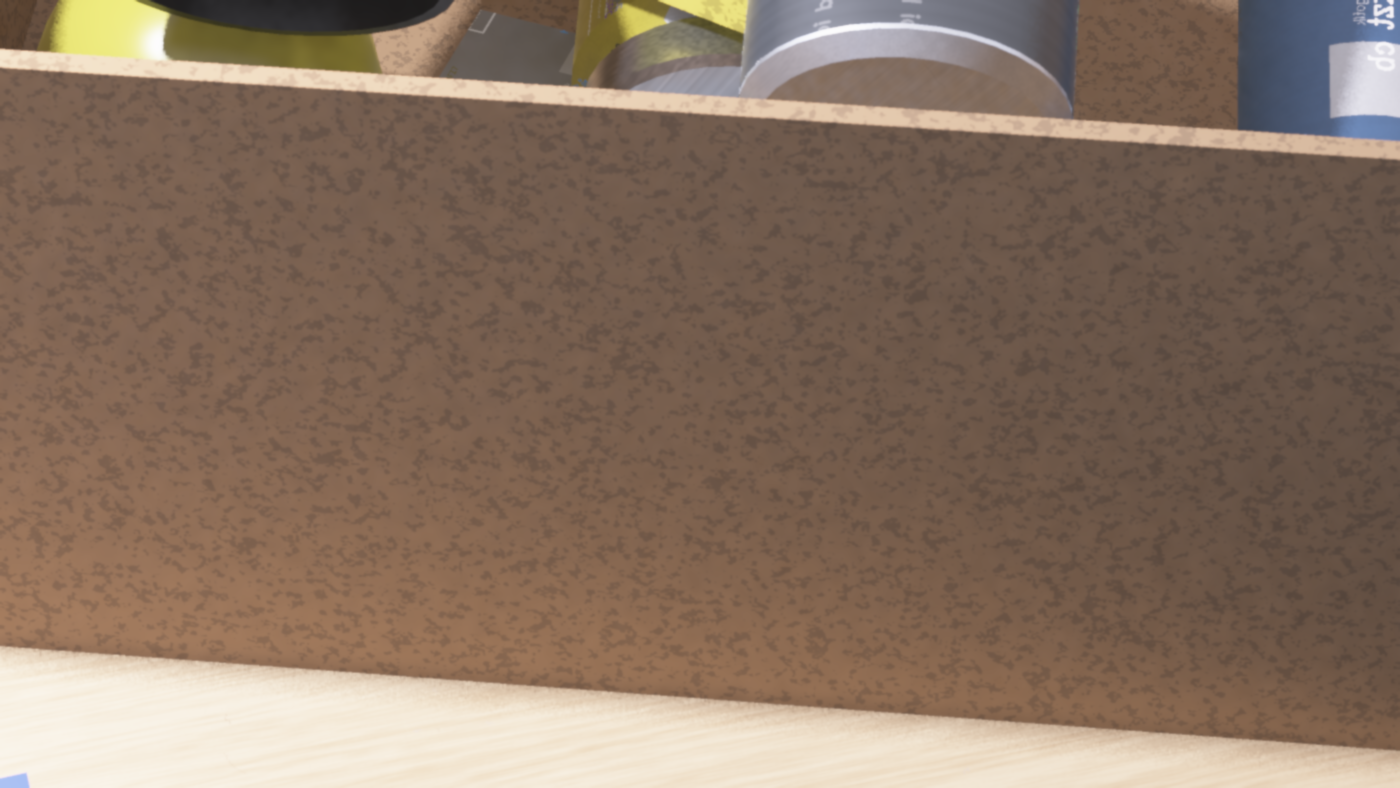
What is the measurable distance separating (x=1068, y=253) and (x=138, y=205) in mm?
177

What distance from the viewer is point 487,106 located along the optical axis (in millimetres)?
736

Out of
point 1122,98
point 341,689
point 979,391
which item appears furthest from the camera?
point 1122,98

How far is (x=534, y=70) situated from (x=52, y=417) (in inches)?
8.15

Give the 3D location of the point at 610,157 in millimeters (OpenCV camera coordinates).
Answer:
(-17, -44, 742)

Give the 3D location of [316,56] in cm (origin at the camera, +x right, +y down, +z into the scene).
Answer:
(-8.6, -7.6, 89.3)

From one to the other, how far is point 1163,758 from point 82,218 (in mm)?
256

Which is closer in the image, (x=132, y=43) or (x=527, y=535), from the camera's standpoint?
(x=527, y=535)

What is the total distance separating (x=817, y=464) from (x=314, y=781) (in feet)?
0.430

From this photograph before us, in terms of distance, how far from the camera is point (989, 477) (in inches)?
31.35

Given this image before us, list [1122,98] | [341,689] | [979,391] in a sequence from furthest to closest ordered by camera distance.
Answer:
[1122,98]
[341,689]
[979,391]

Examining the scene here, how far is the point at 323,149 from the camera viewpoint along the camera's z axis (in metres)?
0.747

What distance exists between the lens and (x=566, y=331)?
0.777m

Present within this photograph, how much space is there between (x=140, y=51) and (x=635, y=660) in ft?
0.577

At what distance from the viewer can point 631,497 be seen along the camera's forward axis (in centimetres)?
81.1

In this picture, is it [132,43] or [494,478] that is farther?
[132,43]

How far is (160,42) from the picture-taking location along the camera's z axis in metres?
0.883

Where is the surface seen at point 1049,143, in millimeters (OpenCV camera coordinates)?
(64, -46, 729)

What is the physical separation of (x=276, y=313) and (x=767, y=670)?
13.9 cm

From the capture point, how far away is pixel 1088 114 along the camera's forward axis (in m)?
0.979

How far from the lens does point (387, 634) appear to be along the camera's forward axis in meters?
0.849

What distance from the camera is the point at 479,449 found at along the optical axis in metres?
0.804
